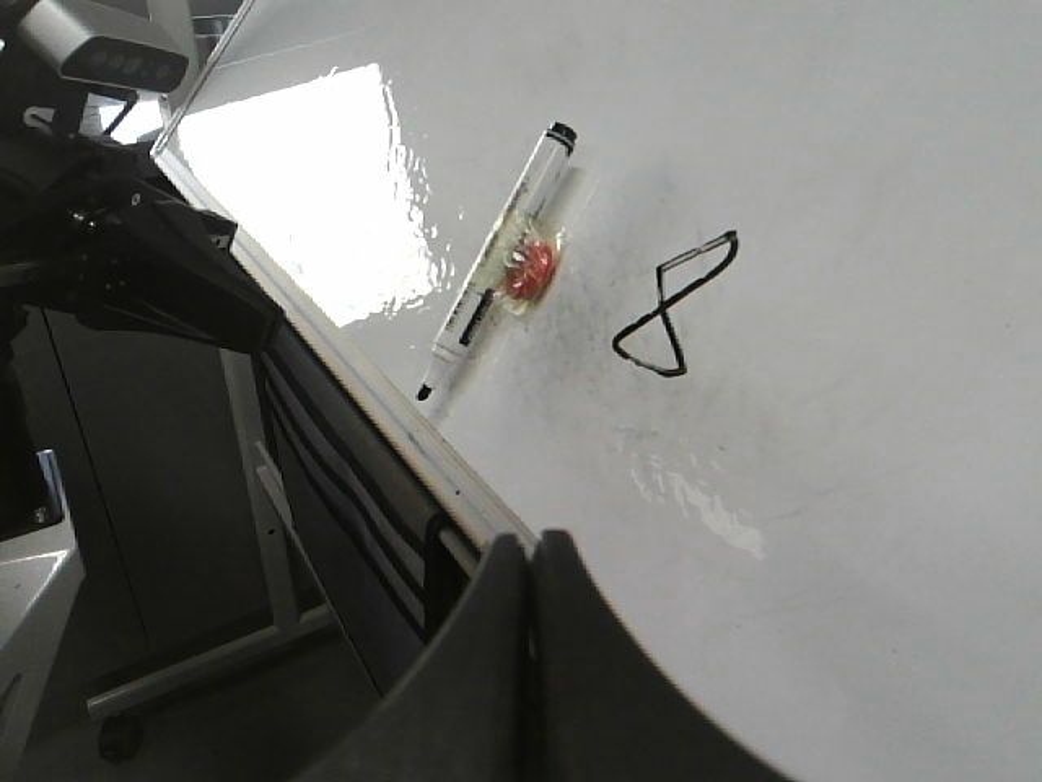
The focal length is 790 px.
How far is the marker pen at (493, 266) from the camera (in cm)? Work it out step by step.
True size ≈ 13.7 cm
Edges: (423, 399), (567, 127)
Apparent size = √((567 - 423)² + (399 - 127)²) = 308 px
Depth = focal length × true size / apparent size = 790 × 13.7 / 308 = 35.1 cm
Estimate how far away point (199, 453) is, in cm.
108.4
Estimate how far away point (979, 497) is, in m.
0.214
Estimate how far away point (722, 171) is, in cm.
31.7
